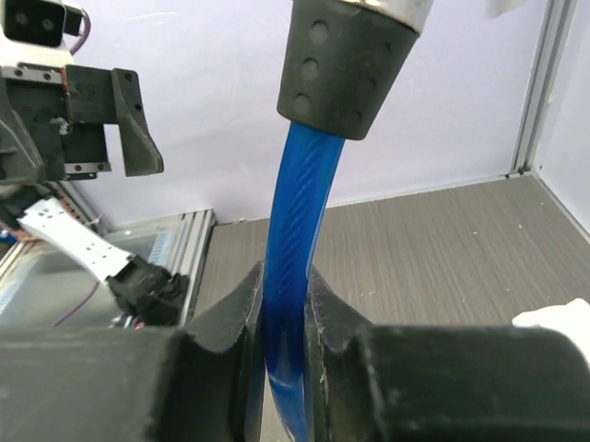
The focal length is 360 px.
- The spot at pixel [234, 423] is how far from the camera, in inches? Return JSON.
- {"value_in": 2.7}
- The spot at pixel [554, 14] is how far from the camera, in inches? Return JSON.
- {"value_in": 22.9}
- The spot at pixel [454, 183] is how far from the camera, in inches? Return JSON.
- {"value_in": 32.0}
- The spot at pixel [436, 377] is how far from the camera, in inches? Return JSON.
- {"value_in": 1.2}
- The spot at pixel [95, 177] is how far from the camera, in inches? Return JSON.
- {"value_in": 13.3}
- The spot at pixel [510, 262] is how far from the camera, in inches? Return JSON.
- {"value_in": 23.8}
